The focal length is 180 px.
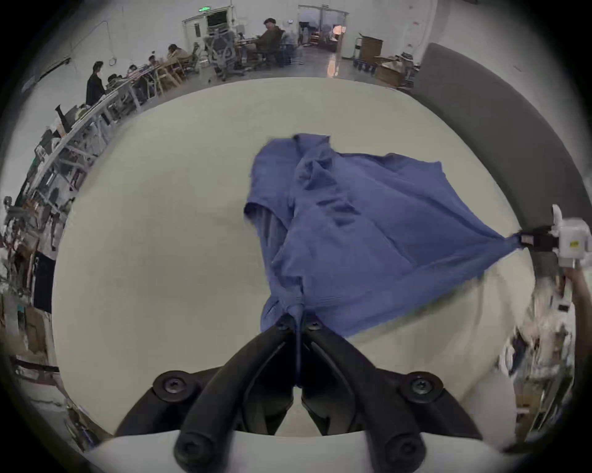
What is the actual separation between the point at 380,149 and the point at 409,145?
158 mm

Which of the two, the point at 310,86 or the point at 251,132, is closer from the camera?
the point at 251,132

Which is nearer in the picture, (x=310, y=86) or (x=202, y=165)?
(x=202, y=165)

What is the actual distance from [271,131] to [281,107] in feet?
0.613

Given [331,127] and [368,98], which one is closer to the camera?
[331,127]

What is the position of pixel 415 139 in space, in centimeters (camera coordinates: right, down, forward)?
(43.1, -35.2, 47.6)

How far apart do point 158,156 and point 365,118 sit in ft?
2.273

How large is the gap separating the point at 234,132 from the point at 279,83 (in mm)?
538

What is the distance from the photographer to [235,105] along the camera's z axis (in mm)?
515

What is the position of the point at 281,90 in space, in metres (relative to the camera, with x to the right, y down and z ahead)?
(-0.066, -0.647, 0.596)

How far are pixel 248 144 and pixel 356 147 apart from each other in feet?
0.909

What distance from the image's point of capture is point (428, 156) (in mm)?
438

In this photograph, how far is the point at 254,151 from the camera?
0.383 meters

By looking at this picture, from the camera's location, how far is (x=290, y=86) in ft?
2.071

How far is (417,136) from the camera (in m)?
0.496

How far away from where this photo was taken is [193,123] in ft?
1.520

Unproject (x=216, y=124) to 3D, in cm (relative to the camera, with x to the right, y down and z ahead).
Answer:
(-25.2, -35.8, 44.7)

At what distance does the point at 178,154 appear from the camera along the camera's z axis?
382 mm

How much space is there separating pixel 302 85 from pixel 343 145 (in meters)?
0.567

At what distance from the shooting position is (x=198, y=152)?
383 mm

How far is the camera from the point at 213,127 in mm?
437
